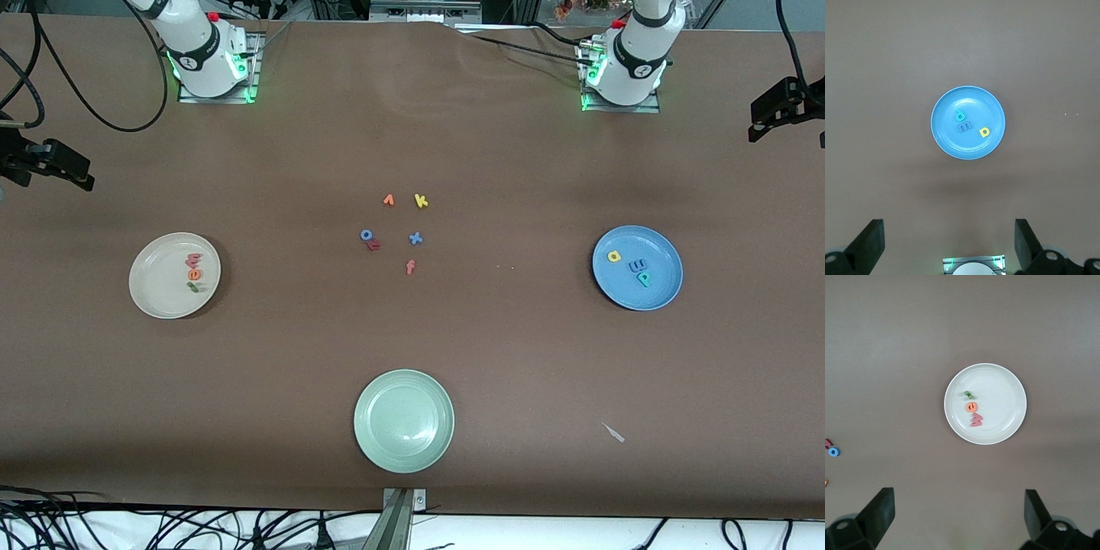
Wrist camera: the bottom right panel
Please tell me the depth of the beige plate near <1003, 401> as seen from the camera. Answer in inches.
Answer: 21.4 inches
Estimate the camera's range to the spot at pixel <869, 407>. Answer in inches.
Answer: 22.9 inches
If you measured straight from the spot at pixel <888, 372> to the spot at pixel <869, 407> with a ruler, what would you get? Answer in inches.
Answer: 4.2 inches
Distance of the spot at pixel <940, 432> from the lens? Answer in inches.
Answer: 22.8 inches
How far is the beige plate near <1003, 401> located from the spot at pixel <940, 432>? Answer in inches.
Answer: 7.1 inches
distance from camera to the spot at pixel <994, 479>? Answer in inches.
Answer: 23.2 inches
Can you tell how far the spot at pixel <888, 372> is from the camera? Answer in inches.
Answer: 22.1 inches
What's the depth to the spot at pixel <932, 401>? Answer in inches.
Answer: 22.2 inches
